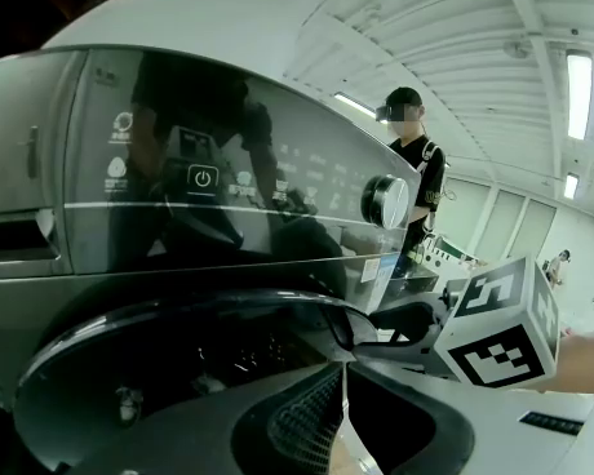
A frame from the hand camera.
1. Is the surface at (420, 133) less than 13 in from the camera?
No
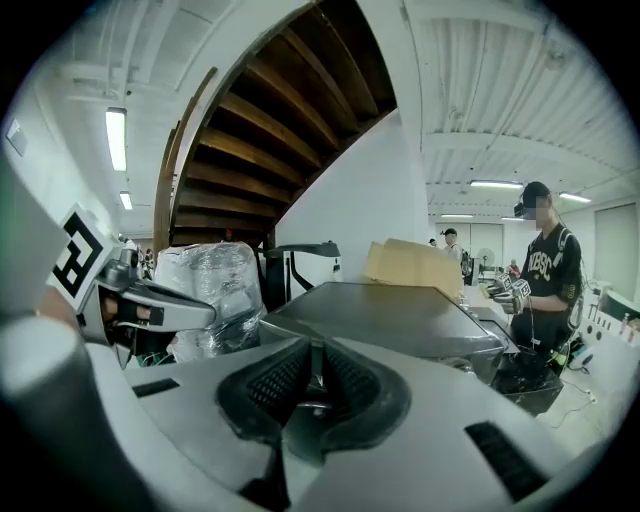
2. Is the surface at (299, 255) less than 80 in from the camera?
Yes
